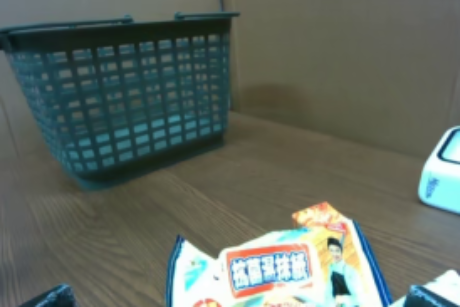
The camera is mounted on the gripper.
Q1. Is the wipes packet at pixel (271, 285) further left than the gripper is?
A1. no

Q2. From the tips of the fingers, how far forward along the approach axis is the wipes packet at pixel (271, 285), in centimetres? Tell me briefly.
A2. Looks like 17 centimeters.

